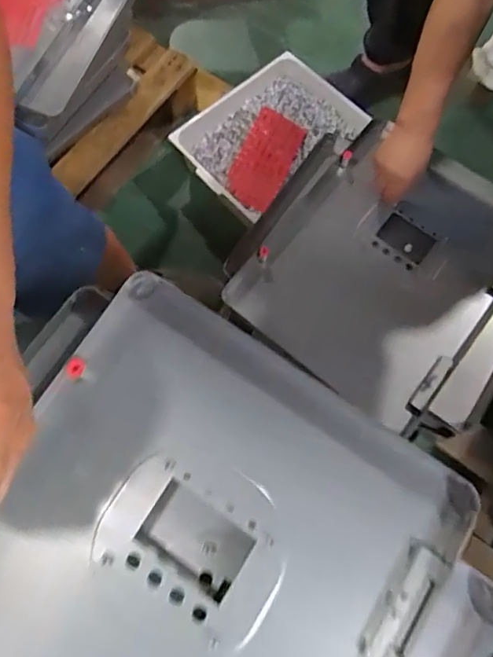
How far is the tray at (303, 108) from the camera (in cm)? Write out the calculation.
Edges: (202, 181), (325, 79)
True size ≈ 35.2 cm
Size in pixels = √((325 − 202)² + (181 − 79)²) = 160 px
Focal length ≈ 570 px
Distance from the camera = focal length × true size ÷ size in pixels = 570 × 35.2 ÷ 160 = 125.4 cm
